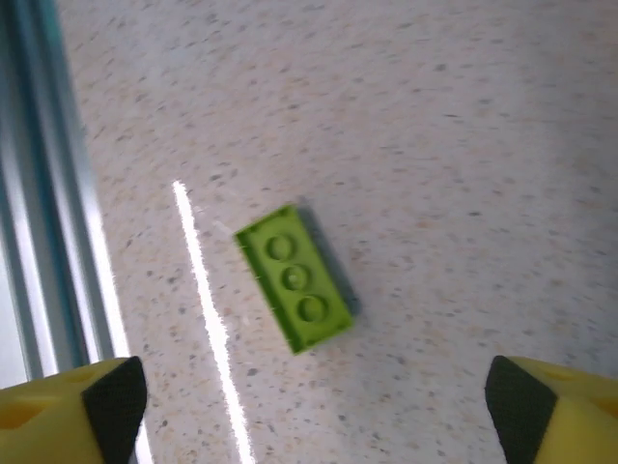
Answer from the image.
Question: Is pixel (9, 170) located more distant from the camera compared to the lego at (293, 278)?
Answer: yes

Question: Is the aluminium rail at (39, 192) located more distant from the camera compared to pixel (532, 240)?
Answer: yes

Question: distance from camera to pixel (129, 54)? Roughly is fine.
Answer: about 0.21 m

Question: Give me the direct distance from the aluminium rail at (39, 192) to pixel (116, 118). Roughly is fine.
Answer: about 0.06 m

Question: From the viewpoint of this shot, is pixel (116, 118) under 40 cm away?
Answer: yes

